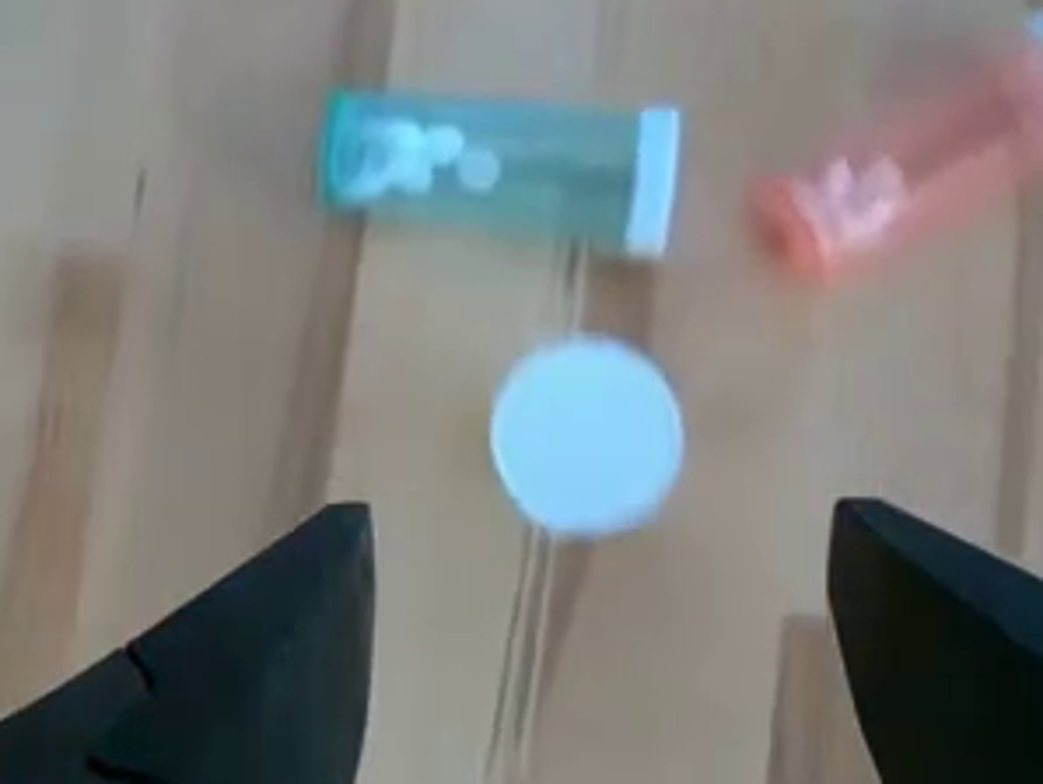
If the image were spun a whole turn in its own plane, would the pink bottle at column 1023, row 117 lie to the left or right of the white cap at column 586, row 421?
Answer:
Right.
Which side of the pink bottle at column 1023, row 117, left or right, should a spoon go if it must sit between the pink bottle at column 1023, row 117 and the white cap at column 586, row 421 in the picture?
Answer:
Left.
